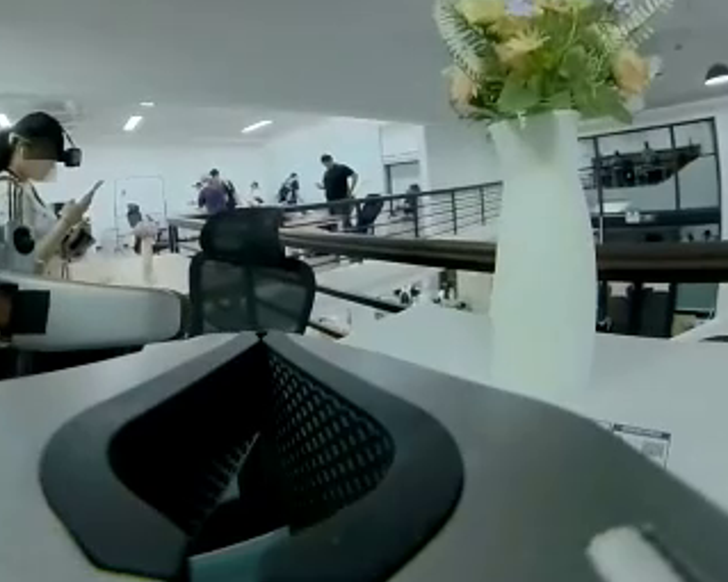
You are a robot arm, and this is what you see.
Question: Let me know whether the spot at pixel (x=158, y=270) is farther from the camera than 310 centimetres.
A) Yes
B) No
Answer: B

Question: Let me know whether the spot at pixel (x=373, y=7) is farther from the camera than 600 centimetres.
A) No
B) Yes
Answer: A

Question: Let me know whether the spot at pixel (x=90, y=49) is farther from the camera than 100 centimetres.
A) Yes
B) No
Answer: A

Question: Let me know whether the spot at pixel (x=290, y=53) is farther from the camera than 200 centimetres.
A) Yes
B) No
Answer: A

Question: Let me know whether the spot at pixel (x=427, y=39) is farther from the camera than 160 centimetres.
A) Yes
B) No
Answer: A

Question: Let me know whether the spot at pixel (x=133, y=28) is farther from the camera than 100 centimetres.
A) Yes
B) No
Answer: A

